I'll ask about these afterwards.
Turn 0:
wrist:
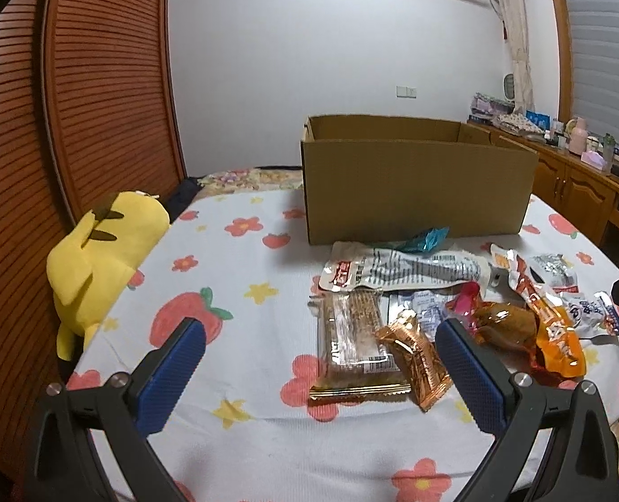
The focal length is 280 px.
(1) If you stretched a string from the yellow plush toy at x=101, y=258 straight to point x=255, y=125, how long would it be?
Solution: They're about 1.768 m apart.
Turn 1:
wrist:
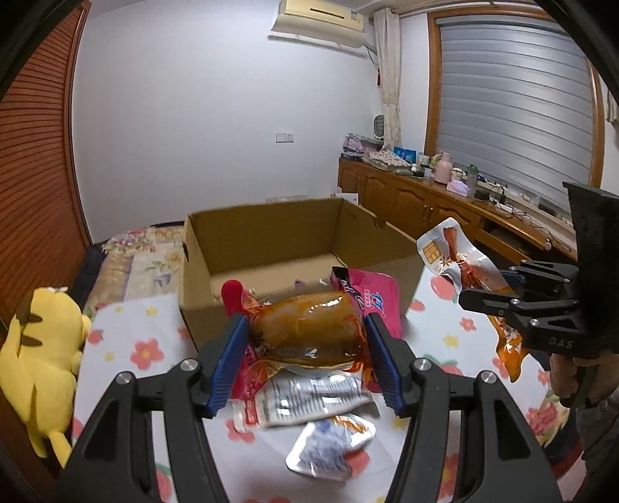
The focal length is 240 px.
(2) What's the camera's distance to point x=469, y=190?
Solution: 1.227 m from the camera.
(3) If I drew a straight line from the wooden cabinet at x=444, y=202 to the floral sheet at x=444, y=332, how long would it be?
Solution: Looks like 1.247 m.
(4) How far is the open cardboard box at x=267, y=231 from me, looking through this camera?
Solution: The open cardboard box at x=267, y=231 sits about 0.429 m away.
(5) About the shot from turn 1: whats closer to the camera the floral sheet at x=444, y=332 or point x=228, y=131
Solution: Pretty sure it's the floral sheet at x=444, y=332.
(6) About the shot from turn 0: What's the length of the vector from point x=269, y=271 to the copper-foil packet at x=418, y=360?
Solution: The distance is about 0.174 m.
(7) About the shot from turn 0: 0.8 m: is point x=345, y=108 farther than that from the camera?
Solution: Yes
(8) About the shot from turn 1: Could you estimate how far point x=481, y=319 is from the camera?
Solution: It's roughly 0.339 m from the lens.
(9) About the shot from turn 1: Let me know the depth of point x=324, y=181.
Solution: I'd say 2.299 m.
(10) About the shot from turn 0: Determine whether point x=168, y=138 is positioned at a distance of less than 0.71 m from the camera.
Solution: No
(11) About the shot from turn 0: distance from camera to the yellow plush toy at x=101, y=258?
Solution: The camera is 0.476 m from the yellow plush toy at x=101, y=258.
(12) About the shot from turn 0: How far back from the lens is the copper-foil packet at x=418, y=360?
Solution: 0.160 m.
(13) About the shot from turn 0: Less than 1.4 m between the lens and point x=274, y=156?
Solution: No
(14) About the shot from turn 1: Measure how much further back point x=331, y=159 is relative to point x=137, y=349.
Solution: Just about 1.946 m.
